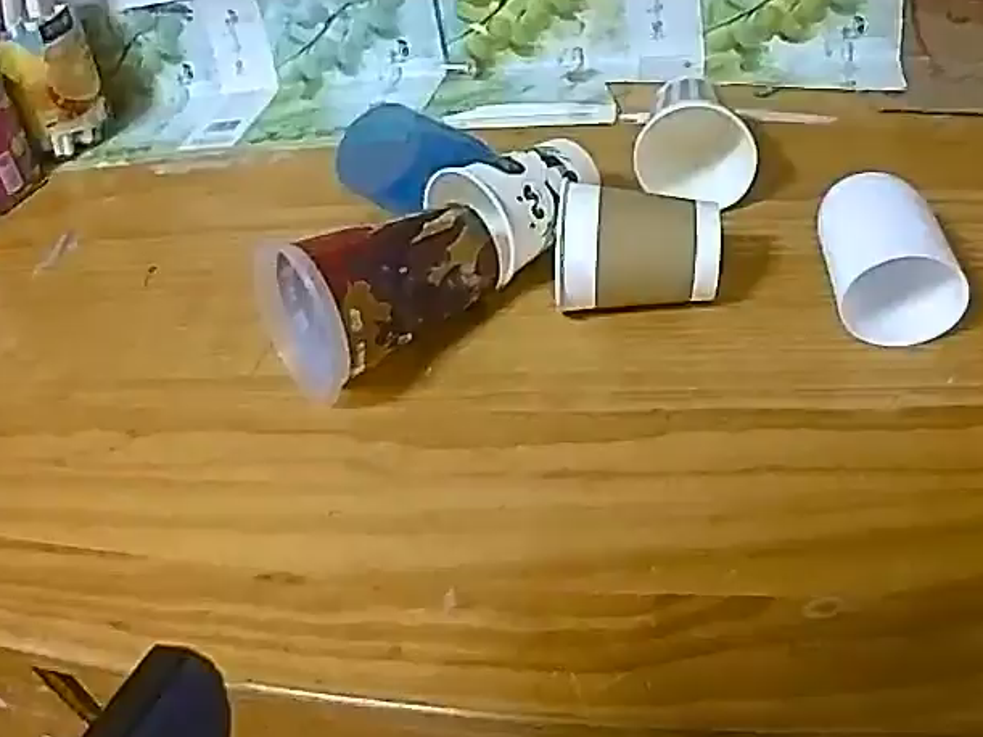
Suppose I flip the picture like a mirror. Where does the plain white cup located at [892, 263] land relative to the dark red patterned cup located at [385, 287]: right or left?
Left.

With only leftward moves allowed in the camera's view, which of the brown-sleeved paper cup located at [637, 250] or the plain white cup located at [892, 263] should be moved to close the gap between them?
The plain white cup.

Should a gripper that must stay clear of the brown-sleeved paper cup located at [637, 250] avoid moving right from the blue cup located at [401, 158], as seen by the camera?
Yes.

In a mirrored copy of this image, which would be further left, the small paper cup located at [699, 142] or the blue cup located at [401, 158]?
The small paper cup.

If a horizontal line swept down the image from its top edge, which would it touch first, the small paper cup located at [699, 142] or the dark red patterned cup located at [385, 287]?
The small paper cup.

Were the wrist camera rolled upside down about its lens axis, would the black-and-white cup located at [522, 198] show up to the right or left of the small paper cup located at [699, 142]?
Right.

